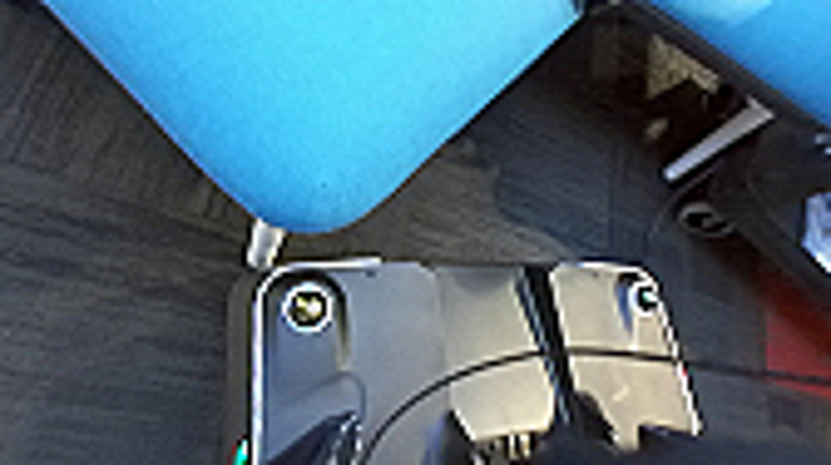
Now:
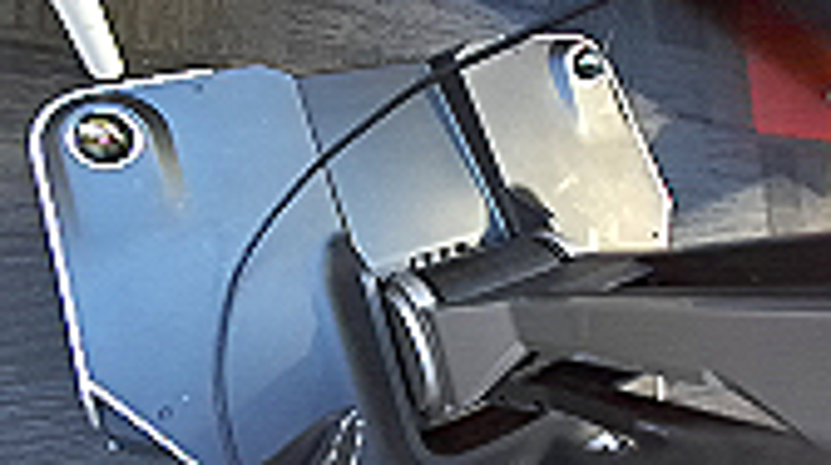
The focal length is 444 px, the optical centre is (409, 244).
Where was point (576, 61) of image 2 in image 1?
[639, 295]
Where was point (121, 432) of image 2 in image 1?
out of view
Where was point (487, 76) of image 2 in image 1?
[571, 295]
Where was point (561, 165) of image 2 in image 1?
[618, 380]
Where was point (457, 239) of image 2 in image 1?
[530, 427]
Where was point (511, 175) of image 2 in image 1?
[581, 382]
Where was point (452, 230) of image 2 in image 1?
[527, 418]
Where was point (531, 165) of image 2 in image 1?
[596, 376]
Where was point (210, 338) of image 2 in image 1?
out of view
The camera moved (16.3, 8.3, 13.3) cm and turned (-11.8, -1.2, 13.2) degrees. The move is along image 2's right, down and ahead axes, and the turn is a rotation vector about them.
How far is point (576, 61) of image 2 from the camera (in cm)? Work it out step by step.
In image 1: (639, 295)
Lens distortion: small
Corrected for the turn = (639, 295) rotated by (11.8, 1.2, -13.2) degrees = (648, 148)
Parallax in y = 148 − 61 = 87 px
Pixels from centre = 148 − 244 = -96 px
Depth = (focal length × move down − pixels from centre × move ahead) / parallax = (444 × 8.3 − (-96) × 13.3) / 87 = (3685.2 − (-1276.8)) / 87 = 4962 / 87 = 57.0 cm
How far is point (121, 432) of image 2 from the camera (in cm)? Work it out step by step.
In image 1: out of view, so can't triangulate
Depth ≈ 35.4 cm
